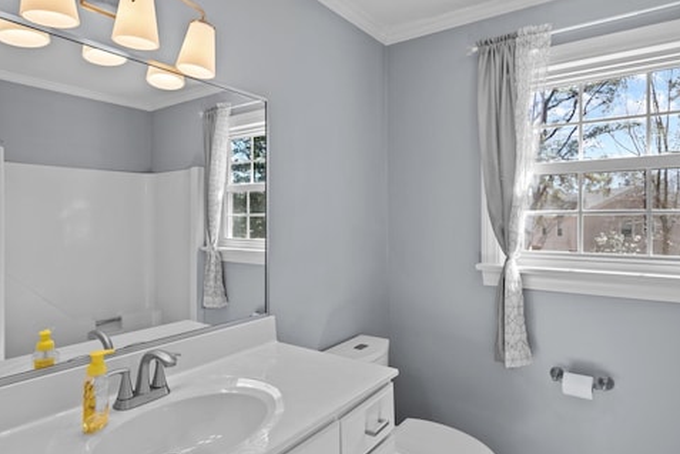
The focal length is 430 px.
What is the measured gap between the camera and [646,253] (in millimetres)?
1968

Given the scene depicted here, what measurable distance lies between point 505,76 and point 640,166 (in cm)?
71

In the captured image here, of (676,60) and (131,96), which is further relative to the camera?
(676,60)

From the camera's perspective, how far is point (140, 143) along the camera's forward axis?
1.25 m

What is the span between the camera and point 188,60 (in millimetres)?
1355

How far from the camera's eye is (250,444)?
0.89 m

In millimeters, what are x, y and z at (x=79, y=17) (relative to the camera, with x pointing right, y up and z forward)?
(-703, 562, 1116)

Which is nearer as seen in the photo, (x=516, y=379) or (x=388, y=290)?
(x=516, y=379)

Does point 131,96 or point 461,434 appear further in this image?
point 461,434

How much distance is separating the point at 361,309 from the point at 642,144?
1517 mm

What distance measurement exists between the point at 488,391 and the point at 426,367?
0.34 m

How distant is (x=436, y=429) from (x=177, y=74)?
1.80m

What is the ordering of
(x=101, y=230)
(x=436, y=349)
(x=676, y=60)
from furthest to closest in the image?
(x=436, y=349), (x=676, y=60), (x=101, y=230)

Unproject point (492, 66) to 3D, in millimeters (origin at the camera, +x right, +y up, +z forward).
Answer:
(741, 783, 2134)

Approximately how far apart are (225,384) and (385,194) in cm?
160

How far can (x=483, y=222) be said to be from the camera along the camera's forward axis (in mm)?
2225

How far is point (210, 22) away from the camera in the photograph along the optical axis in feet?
4.89

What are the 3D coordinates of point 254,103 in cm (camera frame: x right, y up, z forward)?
(-33, 48, 164)

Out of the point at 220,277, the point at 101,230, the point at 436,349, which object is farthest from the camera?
the point at 436,349

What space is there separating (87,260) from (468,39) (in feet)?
6.77

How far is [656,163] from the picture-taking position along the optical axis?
1.94m

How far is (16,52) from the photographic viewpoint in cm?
99

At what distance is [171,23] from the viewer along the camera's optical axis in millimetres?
1364
